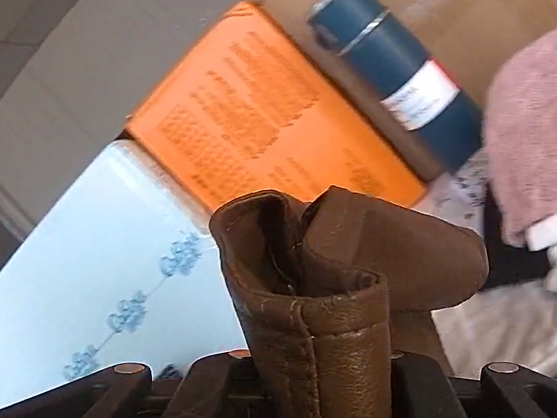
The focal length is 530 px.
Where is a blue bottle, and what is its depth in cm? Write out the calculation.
Position in the image: (348, 21)
Edge pixels: (378, 95), (425, 49)
Span in pixels = sqrt((425 - 378)**2 + (95 - 49)**2) = 66 px
True span ~ 5.9 cm
Depth = focal length * true span / span in pixels = 530 * 5.9 / 66 = 47.4 cm
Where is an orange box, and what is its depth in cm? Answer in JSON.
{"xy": [243, 116], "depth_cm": 54.6}
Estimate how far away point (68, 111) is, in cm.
391.8
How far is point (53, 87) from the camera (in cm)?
387.7
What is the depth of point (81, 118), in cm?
393.6
